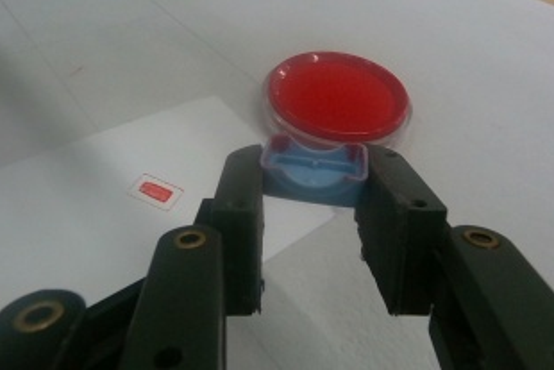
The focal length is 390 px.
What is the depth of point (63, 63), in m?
0.23
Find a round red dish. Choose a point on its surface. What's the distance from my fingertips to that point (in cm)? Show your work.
Where the fingertips would meet: at (306, 184), depth ≈ 11.2 cm
Round red dish: at (338, 97), depth ≈ 20.5 cm
Forward = object depth - fingertip depth = 20.5 - 11.2 = 9.3 cm
Right of the fingertips ≈ 2.4 cm
Down from the fingertips ≈ -3.9 cm
Total distance = √(forward² + right² + down²) = √(9.3² + 2.4² + (-3.9)²) = 10.4 cm
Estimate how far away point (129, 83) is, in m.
0.22
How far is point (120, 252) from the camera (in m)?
0.15
